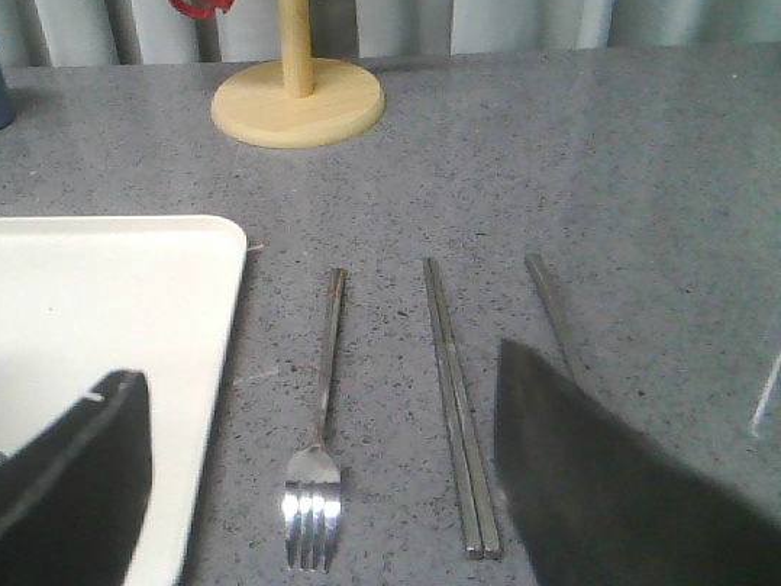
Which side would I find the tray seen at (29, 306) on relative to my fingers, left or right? Left.
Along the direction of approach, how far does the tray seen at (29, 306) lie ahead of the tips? 0.282 m.
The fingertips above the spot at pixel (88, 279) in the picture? No.
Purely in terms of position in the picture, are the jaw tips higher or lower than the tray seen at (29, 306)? Lower.
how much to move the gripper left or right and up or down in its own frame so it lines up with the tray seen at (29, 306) Left 0.173 m, down 0.126 m.
